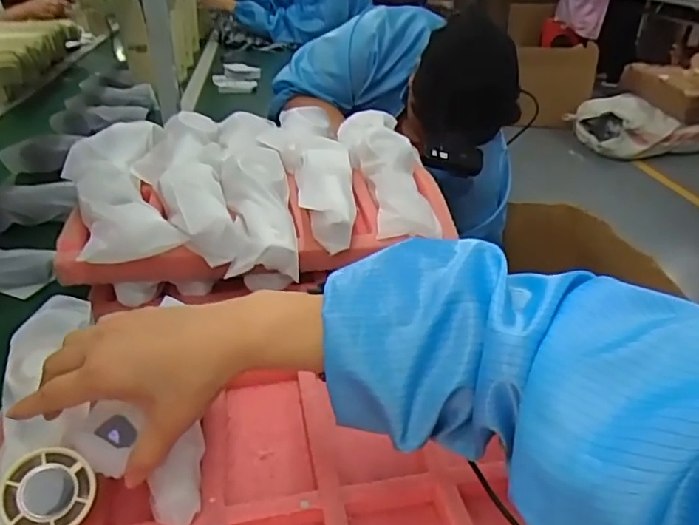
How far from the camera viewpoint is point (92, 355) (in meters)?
0.34

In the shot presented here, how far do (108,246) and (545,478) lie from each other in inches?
16.61

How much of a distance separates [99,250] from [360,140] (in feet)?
1.05

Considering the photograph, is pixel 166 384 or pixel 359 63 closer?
pixel 166 384

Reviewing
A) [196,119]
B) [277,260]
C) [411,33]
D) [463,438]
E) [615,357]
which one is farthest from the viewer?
[411,33]

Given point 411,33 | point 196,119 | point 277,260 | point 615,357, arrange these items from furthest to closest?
1. point 411,33
2. point 196,119
3. point 277,260
4. point 615,357

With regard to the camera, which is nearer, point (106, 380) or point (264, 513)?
point (106, 380)

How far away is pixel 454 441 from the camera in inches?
14.83

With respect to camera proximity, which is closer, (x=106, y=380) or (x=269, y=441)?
(x=106, y=380)

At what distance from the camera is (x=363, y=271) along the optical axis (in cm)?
37.3

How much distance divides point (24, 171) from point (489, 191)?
83.6 cm

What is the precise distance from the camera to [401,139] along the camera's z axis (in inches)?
27.74

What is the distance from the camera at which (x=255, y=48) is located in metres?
1.86

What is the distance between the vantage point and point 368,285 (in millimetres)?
365

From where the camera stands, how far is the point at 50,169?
966 millimetres

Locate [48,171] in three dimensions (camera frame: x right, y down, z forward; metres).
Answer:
(-0.503, -0.151, 0.964)

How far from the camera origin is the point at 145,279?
0.58 meters

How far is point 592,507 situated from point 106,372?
0.874ft

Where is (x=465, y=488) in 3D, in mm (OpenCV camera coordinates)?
(84, 165, 422)

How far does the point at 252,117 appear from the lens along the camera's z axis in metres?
0.76

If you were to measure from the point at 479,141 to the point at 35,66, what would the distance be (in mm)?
1066

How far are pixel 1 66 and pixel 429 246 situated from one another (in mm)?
1213

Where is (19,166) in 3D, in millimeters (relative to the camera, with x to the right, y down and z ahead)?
(-546, -160, 956)
